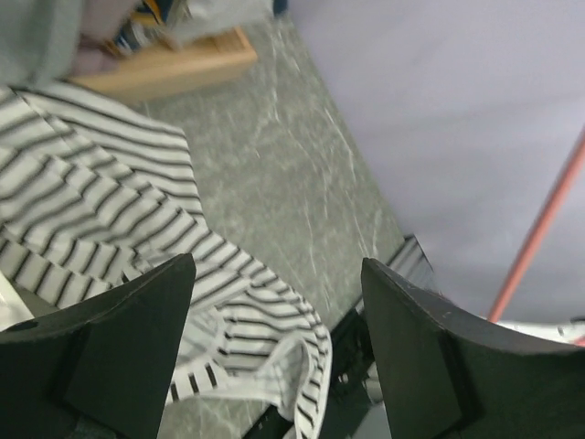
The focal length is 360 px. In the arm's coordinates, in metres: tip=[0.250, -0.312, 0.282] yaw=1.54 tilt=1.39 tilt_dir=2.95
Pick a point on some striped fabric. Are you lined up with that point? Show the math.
Striped fabric: at (101, 203)
Where the gripper would land if it went straight down: (98, 331)
Offset right in the image: about -0.033 m
Offset up in the image: about 0.105 m
Image right, in the arm's axes = (cos(yaw), sin(yaw)) = (cos(1.54), sin(1.54)) = (0.031, 1.000)
Image up, in the arm's axes = (-sin(yaw), cos(yaw)) = (-1.000, 0.031)
Move = offset right * image right + offset up * image up = -0.033 * (0.031, 1.000) + 0.105 * (-1.000, 0.031) = (-0.106, -0.030) m
Goal = tip + move = (0.250, -0.312) + (-0.106, -0.030) = (0.144, -0.342) m
Length of the move = sqrt((-0.106)^2 + (-0.030)^2) = 0.110 m
Lined up (within 0.02 m)? 0.110 >= 0.02, so no
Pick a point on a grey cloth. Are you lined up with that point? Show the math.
Grey cloth: at (39, 29)
Where the gripper would land if it went straight down: (98, 331)
Offset right in the image: about -0.114 m
Offset up in the image: about 0.173 m
Image right, in the arm's axes = (cos(yaw), sin(yaw)) = (cos(1.54), sin(1.54)) = (0.031, 1.000)
Image up, in the arm's axes = (-sin(yaw), cos(yaw)) = (-1.000, 0.031)
Move = offset right * image right + offset up * image up = -0.114 * (0.031, 1.000) + 0.173 * (-1.000, 0.031) = (-0.177, -0.109) m
Goal = tip + move = (0.250, -0.312) + (-0.177, -0.109) = (0.073, -0.421) m
Length of the move = sqrt((-0.177)^2 + (-0.109)^2) = 0.208 m
Lined up (within 0.02 m)? 0.208 >= 0.02, so no
